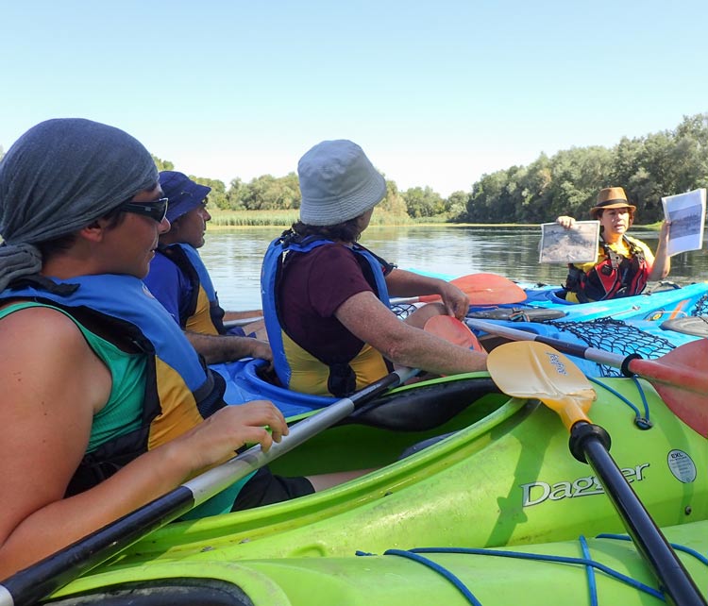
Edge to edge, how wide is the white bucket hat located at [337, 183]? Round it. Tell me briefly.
Probably around 0.3 m.
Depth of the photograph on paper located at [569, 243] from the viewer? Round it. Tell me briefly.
Roughly 4.1 m from the viewpoint.
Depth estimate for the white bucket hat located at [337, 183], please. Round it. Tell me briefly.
Approximately 2.3 m.
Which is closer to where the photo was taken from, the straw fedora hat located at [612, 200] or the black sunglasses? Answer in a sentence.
The black sunglasses sit closer.
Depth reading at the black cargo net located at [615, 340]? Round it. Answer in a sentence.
The camera is 3.0 m from the black cargo net located at [615, 340].
